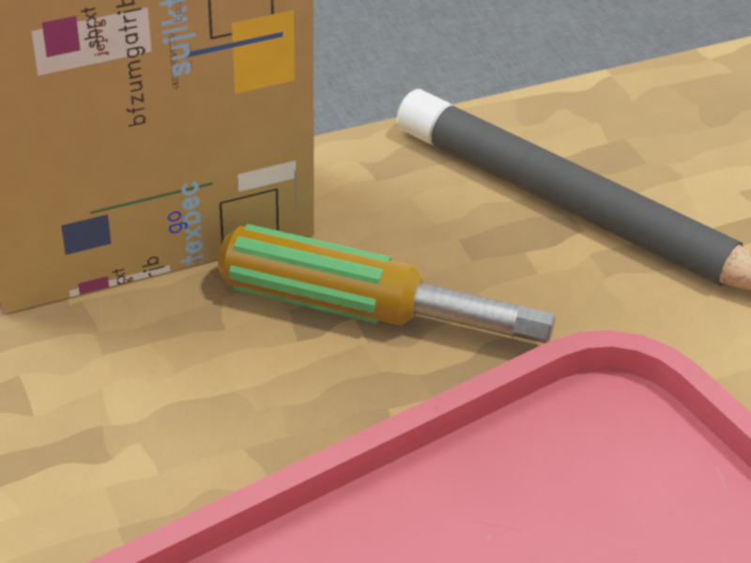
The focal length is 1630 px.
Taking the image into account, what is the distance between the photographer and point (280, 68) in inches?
17.50

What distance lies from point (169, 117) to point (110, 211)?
0.110 ft

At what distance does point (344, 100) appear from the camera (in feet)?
6.041

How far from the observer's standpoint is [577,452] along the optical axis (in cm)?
42.6

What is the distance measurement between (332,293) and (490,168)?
0.081 m

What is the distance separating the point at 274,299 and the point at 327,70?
4.706ft

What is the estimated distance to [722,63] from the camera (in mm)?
562

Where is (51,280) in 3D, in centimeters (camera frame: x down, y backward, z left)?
(0.0, -46.1, 9.2)

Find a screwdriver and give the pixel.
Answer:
(360, 284)

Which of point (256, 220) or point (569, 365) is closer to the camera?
point (569, 365)

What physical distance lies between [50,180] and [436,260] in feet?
0.385

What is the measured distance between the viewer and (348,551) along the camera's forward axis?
40.1cm

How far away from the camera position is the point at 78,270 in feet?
1.519

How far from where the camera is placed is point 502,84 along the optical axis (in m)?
1.871

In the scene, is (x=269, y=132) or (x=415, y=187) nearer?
(x=269, y=132)

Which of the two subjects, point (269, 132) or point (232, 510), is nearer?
point (232, 510)

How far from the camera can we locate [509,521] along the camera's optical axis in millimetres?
409

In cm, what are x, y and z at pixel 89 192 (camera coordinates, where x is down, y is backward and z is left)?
(-2.4, -44.6, 7.8)
